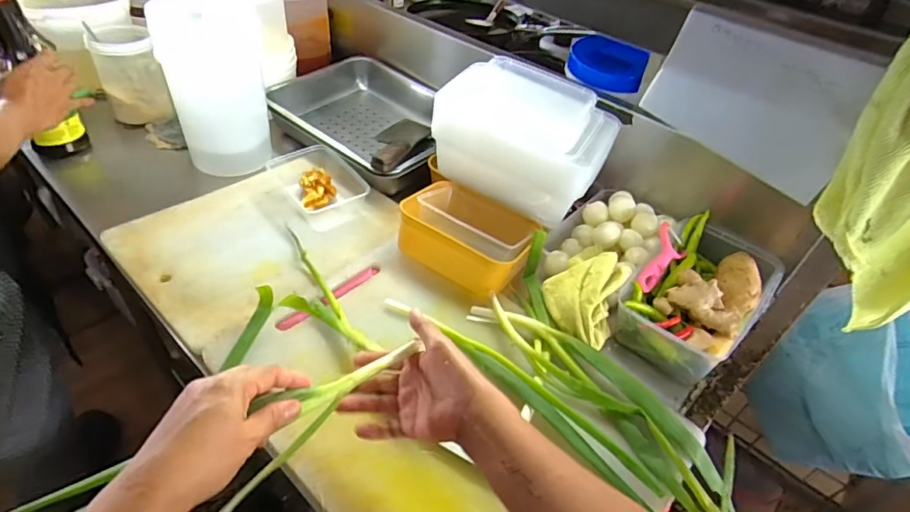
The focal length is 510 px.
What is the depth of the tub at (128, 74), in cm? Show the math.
Edges: (111, 24), (147, 124)
Real size ≈ 21.8 cm
Size in the image = √((147 - 111)² + (124 - 24)²) = 106 px
Distance from the camera = focal length × real size / size in the image = 510 × 21.8 / 106 = 104.9 cm
